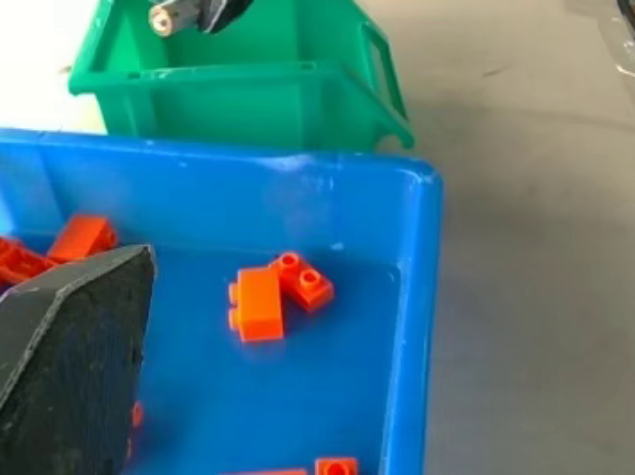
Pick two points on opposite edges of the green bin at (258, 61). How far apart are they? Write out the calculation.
Physical size ≈ 17.2 cm
Opposite edges: (76, 61), (392, 61)
Apparent size = 392 - 76 = 316 px
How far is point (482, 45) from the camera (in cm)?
49.1
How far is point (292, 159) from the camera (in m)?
0.302
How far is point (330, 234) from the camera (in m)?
0.321
